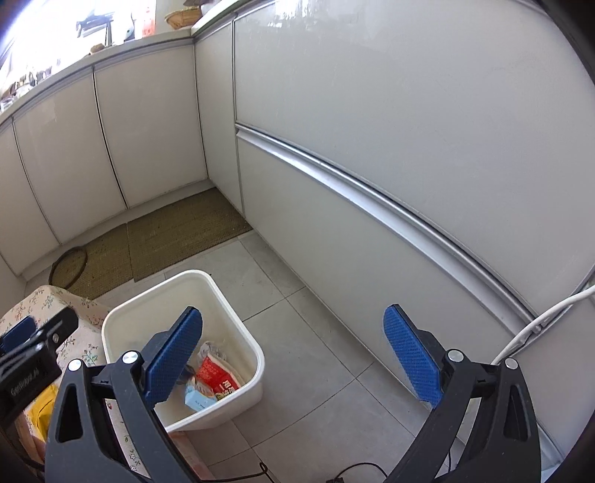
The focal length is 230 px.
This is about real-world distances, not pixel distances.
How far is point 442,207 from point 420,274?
0.098 m

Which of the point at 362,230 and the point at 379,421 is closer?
the point at 362,230

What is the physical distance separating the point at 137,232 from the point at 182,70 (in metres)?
0.689

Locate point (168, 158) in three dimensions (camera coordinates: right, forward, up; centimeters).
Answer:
(-51.3, 80.3, 36.0)

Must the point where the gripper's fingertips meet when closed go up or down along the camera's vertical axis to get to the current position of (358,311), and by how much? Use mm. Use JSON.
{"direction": "down", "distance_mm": 90}

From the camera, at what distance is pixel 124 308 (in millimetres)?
296

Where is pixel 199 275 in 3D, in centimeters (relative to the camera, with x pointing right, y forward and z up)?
(-15.5, 35.9, -5.0)

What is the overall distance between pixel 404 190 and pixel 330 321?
0.434m

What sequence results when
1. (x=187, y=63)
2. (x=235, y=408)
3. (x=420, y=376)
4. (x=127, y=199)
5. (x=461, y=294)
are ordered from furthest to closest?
(x=127, y=199) > (x=187, y=63) > (x=235, y=408) > (x=461, y=294) > (x=420, y=376)

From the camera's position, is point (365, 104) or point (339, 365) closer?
point (365, 104)

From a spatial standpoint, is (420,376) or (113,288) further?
(113,288)

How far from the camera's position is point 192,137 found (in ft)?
2.674

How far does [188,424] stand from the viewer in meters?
0.196

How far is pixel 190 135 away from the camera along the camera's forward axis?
0.803 m

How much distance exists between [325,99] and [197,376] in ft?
1.864

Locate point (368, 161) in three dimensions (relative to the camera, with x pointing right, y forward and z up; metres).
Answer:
(0.097, 0.271, 0.108)

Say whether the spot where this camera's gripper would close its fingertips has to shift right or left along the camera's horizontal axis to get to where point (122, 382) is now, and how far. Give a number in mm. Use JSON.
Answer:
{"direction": "left", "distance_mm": 56}

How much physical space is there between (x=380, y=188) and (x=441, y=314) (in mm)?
188

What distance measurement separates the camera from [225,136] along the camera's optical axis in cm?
62.8

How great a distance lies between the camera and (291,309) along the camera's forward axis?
613 mm

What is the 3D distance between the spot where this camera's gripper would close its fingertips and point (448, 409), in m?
0.099

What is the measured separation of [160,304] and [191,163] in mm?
743

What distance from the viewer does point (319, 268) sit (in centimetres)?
47.8

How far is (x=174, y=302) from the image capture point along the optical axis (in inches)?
14.13

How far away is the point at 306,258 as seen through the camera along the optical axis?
513mm

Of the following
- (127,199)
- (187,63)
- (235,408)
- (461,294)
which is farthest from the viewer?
(127,199)

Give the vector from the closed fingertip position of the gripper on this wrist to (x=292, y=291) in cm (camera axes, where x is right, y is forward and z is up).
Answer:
(-0.3, 52.5, -9.6)
